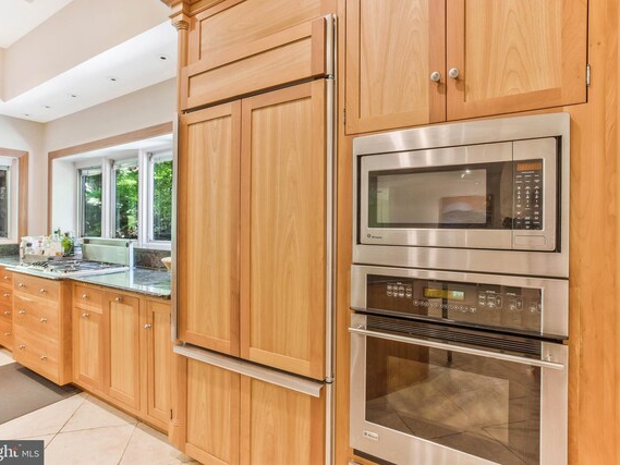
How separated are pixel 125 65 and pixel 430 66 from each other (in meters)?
2.47

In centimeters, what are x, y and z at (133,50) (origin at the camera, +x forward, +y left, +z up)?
(243, 122, 126)

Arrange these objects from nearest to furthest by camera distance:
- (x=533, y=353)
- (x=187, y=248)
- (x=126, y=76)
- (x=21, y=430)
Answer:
1. (x=533, y=353)
2. (x=187, y=248)
3. (x=21, y=430)
4. (x=126, y=76)

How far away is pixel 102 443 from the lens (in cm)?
213

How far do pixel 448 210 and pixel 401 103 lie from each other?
0.40 m

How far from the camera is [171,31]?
2194 millimetres

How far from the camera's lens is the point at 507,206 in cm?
98

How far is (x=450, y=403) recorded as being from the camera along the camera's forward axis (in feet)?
3.52

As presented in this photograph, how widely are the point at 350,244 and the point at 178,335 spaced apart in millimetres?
1077

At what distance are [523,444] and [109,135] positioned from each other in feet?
12.7

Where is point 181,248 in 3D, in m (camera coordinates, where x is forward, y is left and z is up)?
(1.76, 0.64, -0.08)

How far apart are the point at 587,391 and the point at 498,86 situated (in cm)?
88

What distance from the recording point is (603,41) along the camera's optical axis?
2.90ft

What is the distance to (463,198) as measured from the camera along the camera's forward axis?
1.05 meters

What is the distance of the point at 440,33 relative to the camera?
1.09m

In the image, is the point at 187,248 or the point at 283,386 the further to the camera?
the point at 187,248

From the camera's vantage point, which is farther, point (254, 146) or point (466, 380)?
point (254, 146)

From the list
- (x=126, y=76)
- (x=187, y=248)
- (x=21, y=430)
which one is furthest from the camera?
(x=126, y=76)

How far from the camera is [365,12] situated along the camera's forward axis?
1.23 m

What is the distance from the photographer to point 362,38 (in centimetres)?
124

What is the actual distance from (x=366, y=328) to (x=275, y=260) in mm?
462

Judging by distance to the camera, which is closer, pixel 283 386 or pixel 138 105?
pixel 283 386

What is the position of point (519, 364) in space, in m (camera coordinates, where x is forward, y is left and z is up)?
(0.97, -0.59, -0.37)
